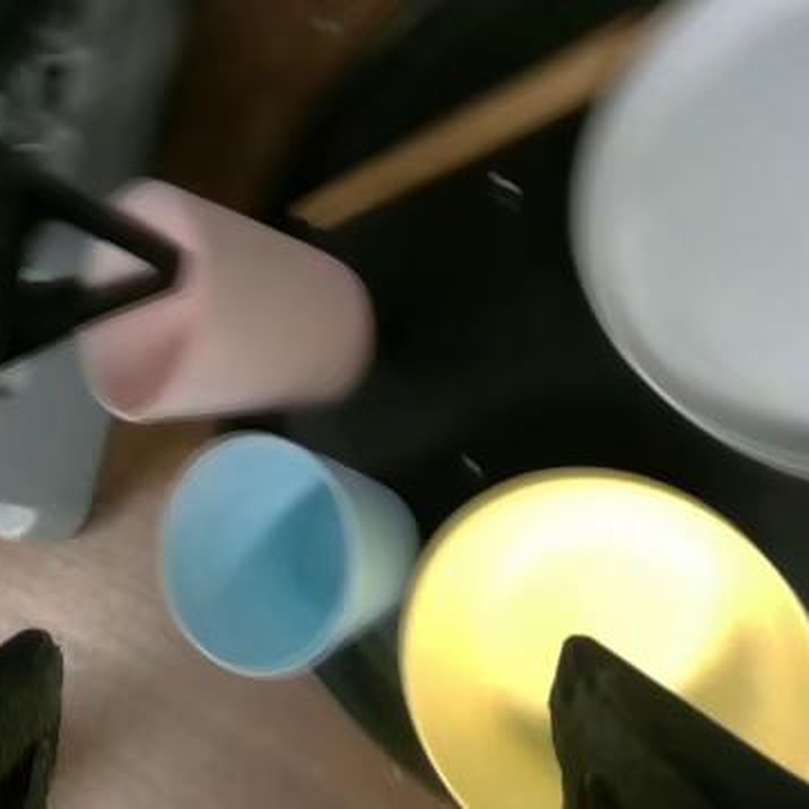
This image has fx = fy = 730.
> To put the pink cup @ x=250, y=340 at the image centre by sliding the object itself, should it move left or right?
Right
> To back away from the pink cup @ x=250, y=340, should the gripper move toward the left or right side of the image?
Right
